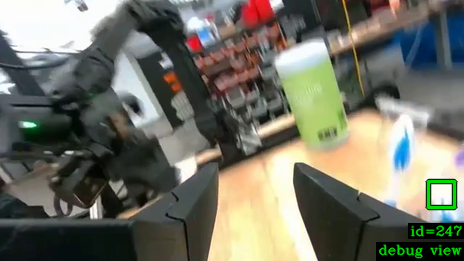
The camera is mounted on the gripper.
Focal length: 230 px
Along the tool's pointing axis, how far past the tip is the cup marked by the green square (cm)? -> Approximately 15.8 cm
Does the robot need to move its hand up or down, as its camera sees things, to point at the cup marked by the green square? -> Down
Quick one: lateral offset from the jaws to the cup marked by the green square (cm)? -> Right by 26.0 cm
